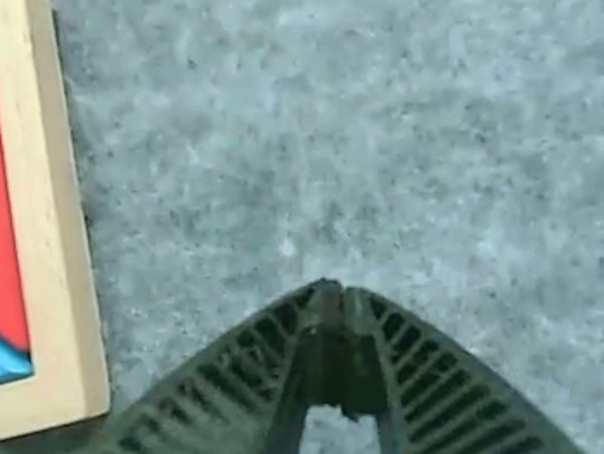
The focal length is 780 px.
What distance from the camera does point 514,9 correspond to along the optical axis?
0.135 m

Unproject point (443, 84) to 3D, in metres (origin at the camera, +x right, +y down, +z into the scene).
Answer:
(0.026, -0.026, 0.138)

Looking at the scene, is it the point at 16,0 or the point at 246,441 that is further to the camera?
the point at 16,0

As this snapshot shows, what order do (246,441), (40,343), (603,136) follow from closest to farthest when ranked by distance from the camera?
(246,441) < (603,136) < (40,343)

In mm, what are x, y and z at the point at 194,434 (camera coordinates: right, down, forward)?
(-12, 23, 94)

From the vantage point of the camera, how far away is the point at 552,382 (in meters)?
0.129

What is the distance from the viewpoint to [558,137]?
131 millimetres

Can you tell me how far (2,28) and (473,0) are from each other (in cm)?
9.2

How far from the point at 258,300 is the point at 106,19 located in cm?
6.6

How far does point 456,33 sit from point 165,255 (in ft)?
0.225

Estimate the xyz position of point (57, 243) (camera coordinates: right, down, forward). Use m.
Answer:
(-0.045, 0.003, 0.152)

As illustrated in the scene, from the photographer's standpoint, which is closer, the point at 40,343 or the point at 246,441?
the point at 246,441

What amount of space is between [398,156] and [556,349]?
0.141ft

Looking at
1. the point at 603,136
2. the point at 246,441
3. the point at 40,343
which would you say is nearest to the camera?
the point at 246,441

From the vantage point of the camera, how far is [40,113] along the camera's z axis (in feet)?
0.514

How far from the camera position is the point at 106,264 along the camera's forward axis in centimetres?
15.7

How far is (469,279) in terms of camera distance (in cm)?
13.4

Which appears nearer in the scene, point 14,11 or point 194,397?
point 194,397

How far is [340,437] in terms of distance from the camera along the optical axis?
0.139m

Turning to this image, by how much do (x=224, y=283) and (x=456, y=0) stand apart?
68 millimetres

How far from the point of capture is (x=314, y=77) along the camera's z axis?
0.146m

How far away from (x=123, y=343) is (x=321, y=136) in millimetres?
54

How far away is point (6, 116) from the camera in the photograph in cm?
15.6
